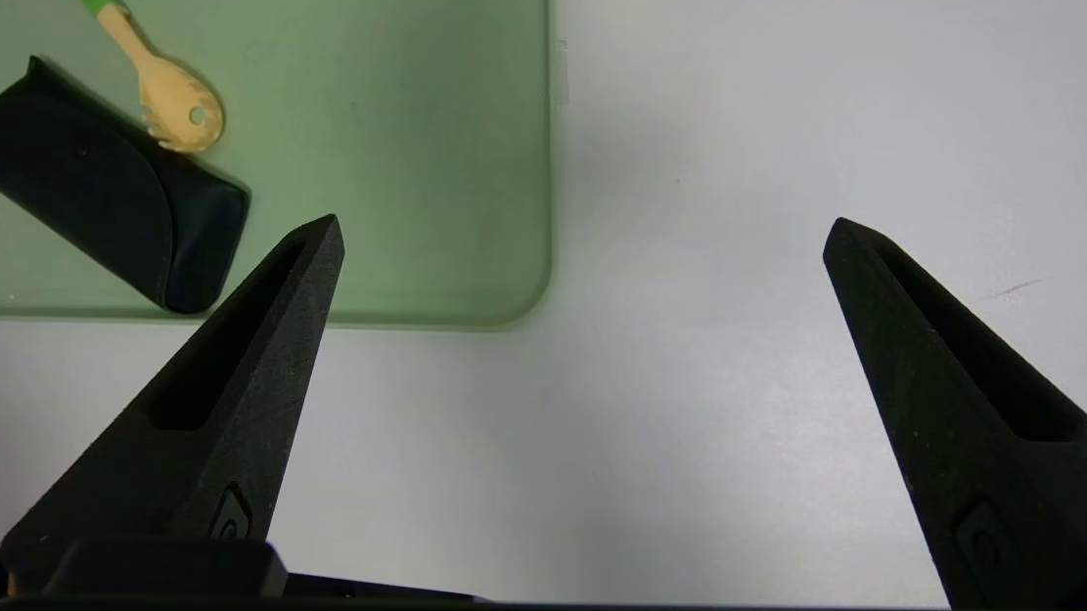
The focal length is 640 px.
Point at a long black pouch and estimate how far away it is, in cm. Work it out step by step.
Position in the image: (123, 196)
Edge pixels: (61, 234), (137, 126)
Size in the image = √((137 − 61)² + (234 − 126)²) = 132 px
True size ≈ 6.9 cm
Distance = focal length × true size / size in the image = 640 × 6.9 / 132 = 33.5 cm
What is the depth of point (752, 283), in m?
0.29
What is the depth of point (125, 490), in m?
0.07
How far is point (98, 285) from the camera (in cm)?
37.1
